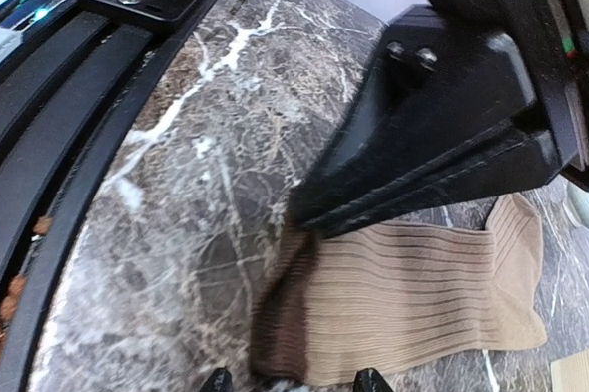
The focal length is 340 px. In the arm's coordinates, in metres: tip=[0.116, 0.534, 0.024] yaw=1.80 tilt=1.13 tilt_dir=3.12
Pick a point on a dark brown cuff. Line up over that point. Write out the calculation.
Dark brown cuff: pixel (285, 321)
Going straight down, the gripper lands at: (276, 389)
Error right in the picture: about 0.003 m
Error up in the picture: about 0.025 m
Picture right, in the arm's axes = (cos(yaw), sin(yaw)) = (cos(1.80), sin(1.80)) = (-0.227, 0.974)
Picture up, in the arm's axes = (-sin(yaw), cos(yaw)) = (-0.974, -0.227)
Move = error right * picture right + error up * picture up = 0.003 * (-0.227, 0.974) + 0.025 * (-0.974, -0.227) = (-0.025, -0.003) m
Target = tip + move = (0.116, 0.534) + (-0.025, -0.003) = (0.091, 0.531) m
Distance to move = sqrt((-0.025)^2 + (-0.003)^2) = 0.025 m
Lined up before the move (within 0.02 m)? 0.025 >= 0.02, so no
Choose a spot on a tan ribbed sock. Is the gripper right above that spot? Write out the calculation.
Tan ribbed sock: pixel (424, 290)
Going straight down, the gripper lands at: (276, 389)
Error right in the picture: about 0.078 m
Error up in the picture: about 0.049 m
Picture right, in the arm's axes = (cos(yaw), sin(yaw)) = (cos(1.80), sin(1.80)) = (-0.227, 0.974)
Picture up, in the arm's axes = (-sin(yaw), cos(yaw)) = (-0.974, -0.227)
Move = error right * picture right + error up * picture up = 0.078 * (-0.227, 0.974) + 0.049 * (-0.974, -0.227) = (-0.065, 0.065) m
Target = tip + move = (0.116, 0.534) + (-0.065, 0.065) = (0.051, 0.599) m
Distance to move = sqrt((-0.065)^2 + 0.065^2) = 0.092 m
Lined up (within 0.02 m)? 0.092 >= 0.02, so no
